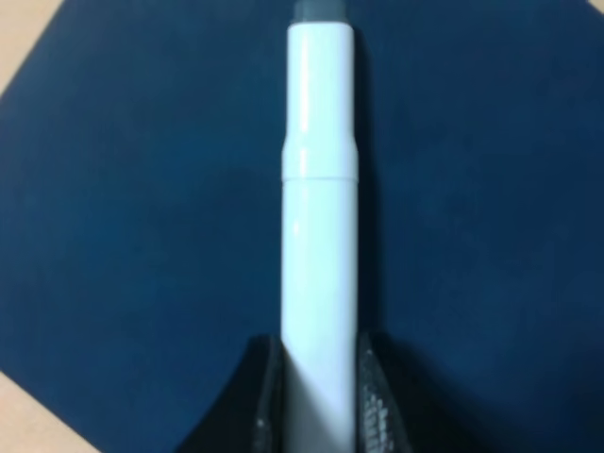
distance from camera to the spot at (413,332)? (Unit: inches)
5.3 inches
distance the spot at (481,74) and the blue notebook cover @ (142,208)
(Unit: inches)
3.2 inches
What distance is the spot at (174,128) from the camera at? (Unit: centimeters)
13.3 centimeters
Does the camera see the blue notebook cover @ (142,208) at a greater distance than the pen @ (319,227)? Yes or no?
yes
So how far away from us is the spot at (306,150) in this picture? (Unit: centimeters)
11.2 centimeters
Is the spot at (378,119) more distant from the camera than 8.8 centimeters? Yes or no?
yes
